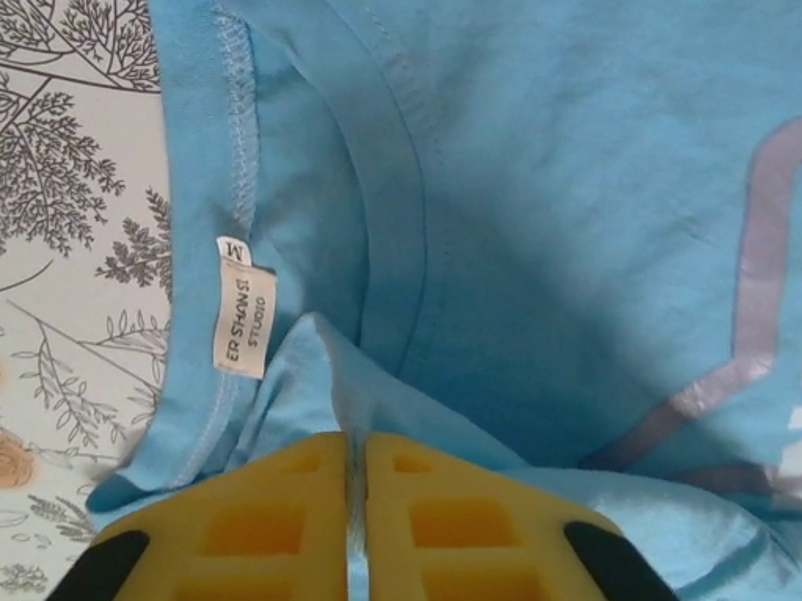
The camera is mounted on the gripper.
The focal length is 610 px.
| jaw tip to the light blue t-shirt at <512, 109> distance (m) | 0.097 |
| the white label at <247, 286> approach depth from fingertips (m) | 0.081 |
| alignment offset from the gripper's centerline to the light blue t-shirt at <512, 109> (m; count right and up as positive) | (0.040, 0.034) |
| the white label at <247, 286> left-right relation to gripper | left |
